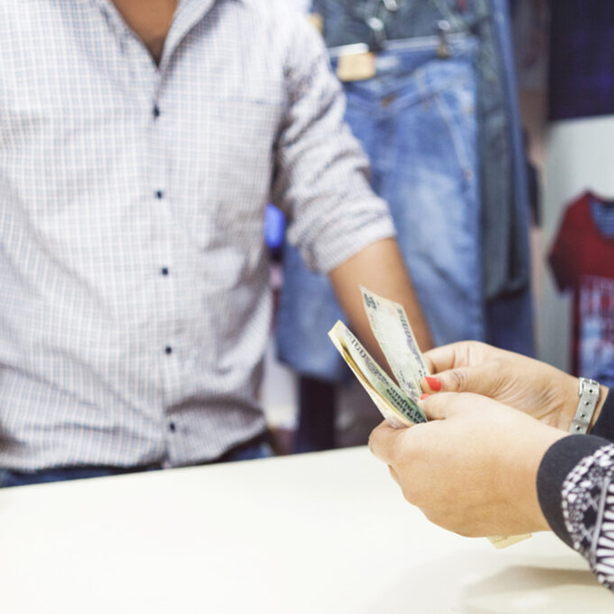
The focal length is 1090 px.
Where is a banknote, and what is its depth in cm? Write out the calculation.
Location: (396, 341)
Edges: (364, 286), (421, 393)
Span in the image = √((421 − 364)² + (393 − 286)²) = 121 px
Actual span ≈ 10.6 cm
Distance = focal length × actual span / span in the image = 1090 × 10.6 / 121 = 95.5 cm
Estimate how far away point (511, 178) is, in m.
1.630
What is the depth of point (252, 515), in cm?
101.8
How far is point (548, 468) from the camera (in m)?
0.798
